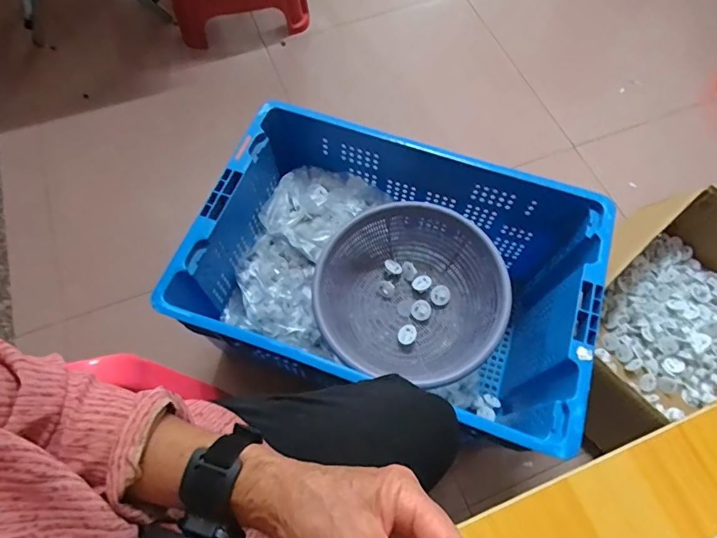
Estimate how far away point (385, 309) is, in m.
0.710
